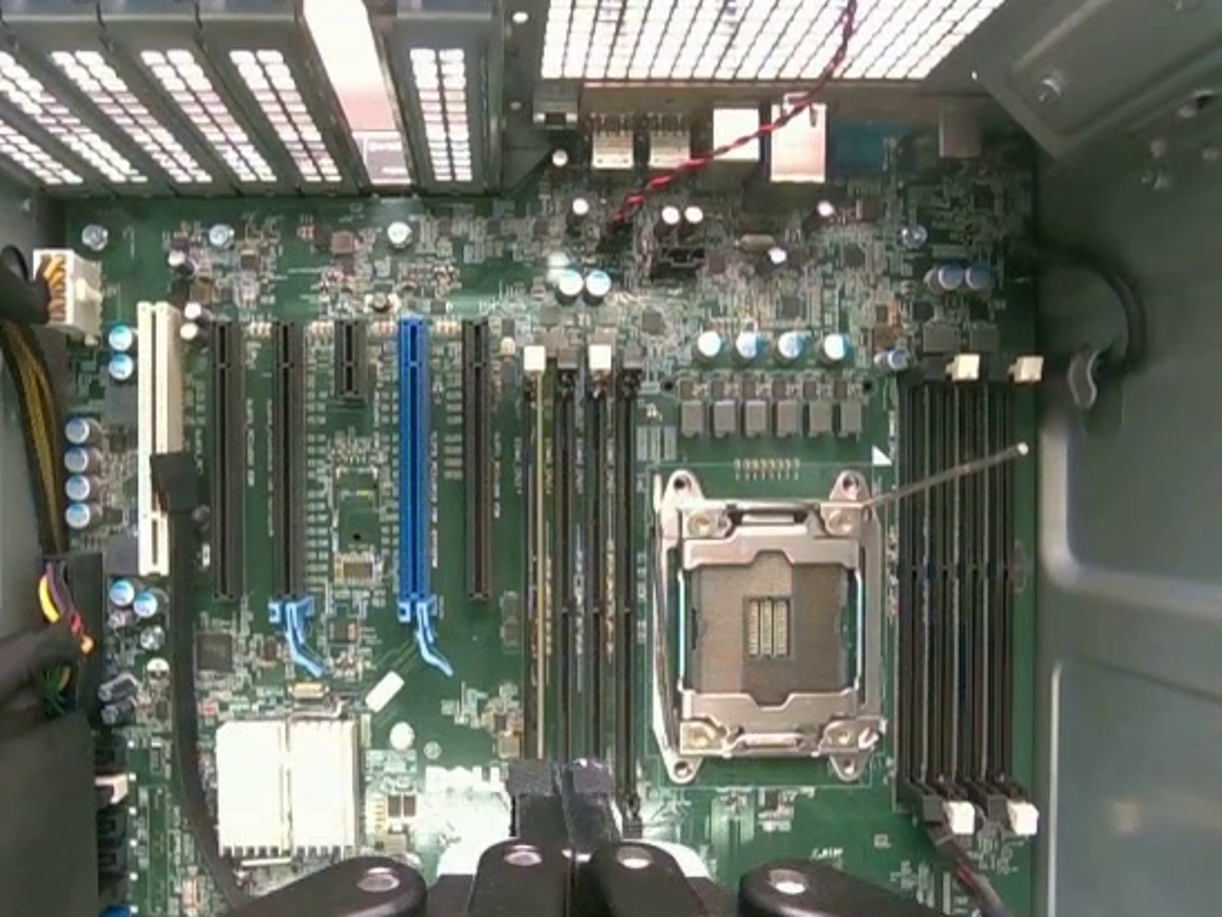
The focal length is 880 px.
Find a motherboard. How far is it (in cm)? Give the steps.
Pixel: (549, 460)
Edge pixels: (77, 536), (1034, 516)
Span in the image = √((1034 - 77)² + (536 - 516)²) = 957 px
Physical span ≈ 31.9 cm
Depth = focal length × physical span / span in the image = 880 × 31.9 / 957 = 29.3 cm
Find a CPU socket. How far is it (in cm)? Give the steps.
Pixel: (768, 587)
Edge pixels: (768, 500), (768, 755)
Span in the image = 755 - 500 = 255 px
Physical span ≈ 8.3 cm
Depth = focal length × physical span / span in the image = 880 × 8.3 / 255 = 28.6 cm
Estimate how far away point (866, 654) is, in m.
0.29
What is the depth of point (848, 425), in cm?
28.5
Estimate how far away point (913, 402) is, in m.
0.29
